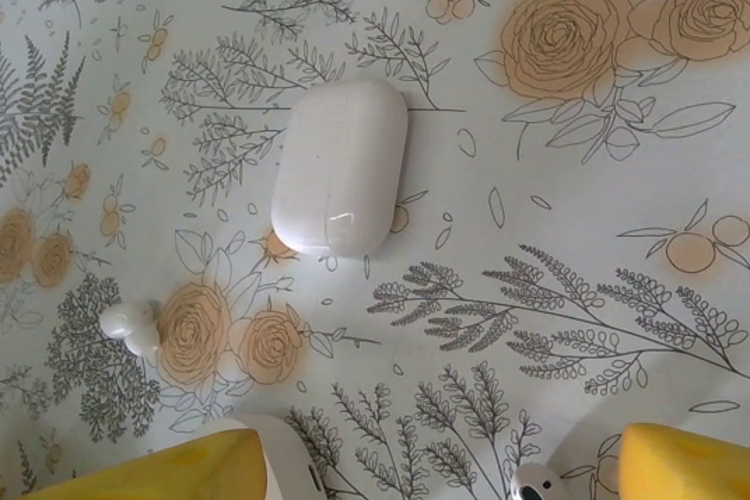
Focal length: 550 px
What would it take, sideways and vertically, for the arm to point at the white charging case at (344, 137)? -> 1.1 inches left, 1.2 inches up.
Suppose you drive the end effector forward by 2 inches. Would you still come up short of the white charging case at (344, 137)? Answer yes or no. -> Yes.
